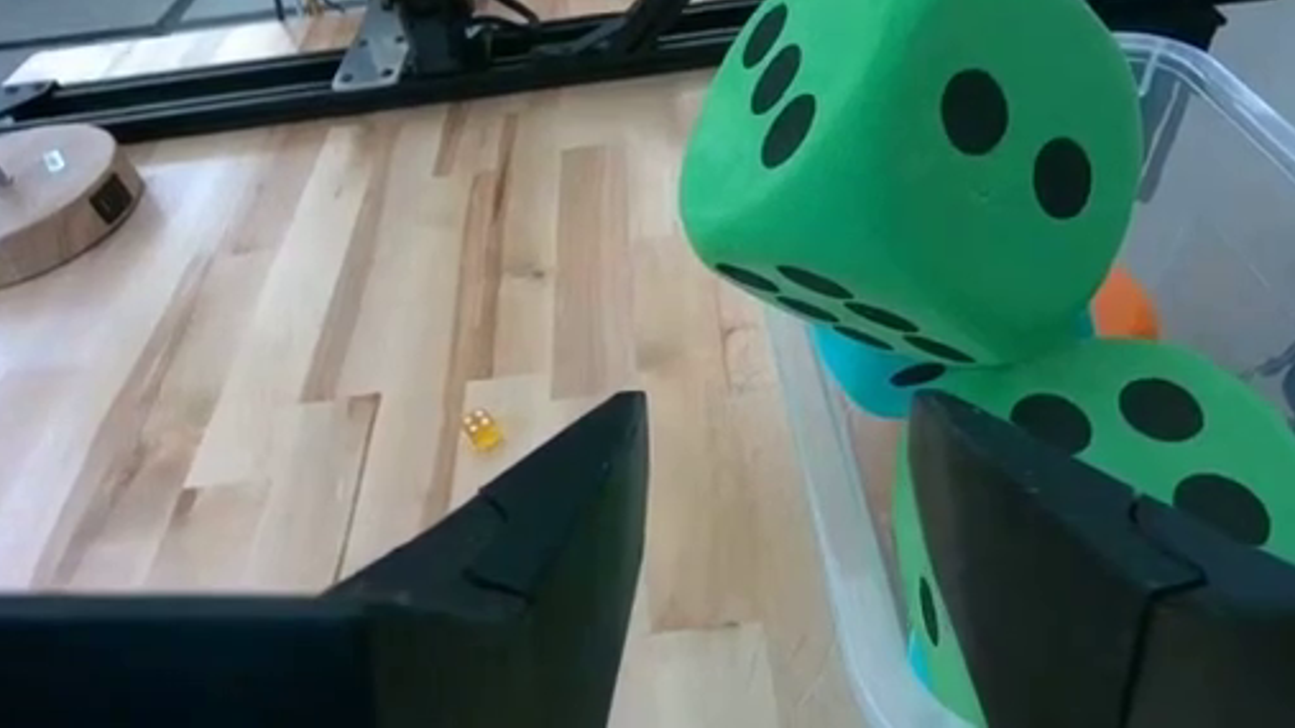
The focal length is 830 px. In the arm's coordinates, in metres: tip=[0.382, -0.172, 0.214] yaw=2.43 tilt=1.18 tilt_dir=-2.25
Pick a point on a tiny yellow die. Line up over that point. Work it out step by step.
Tiny yellow die: pixel (478, 425)
Where the gripper would land: below the image
Gap right in the image ~ -0.139 m
Gap up in the image ~ 0.176 m
Image right, in the arm's axes = (cos(yaw), sin(yaw)) = (cos(2.43), sin(2.43)) = (-0.757, 0.653)
Image up, in the arm's axes = (-sin(yaw), cos(yaw)) = (-0.653, -0.757)
Move = gap right * image right + gap up * image up = -0.139 * (-0.757, 0.653) + 0.176 * (-0.653, -0.757) = (-0.010, -0.224) m
Goal = tip + move = (0.382, -0.172) + (-0.010, -0.224) = (0.372, -0.396) m
Distance to move = sqrt((-0.010)**2 + (-0.224)**2) = 0.224 m
Already lined up (within 0.02 m)? 0.224 >= 0.02, so no
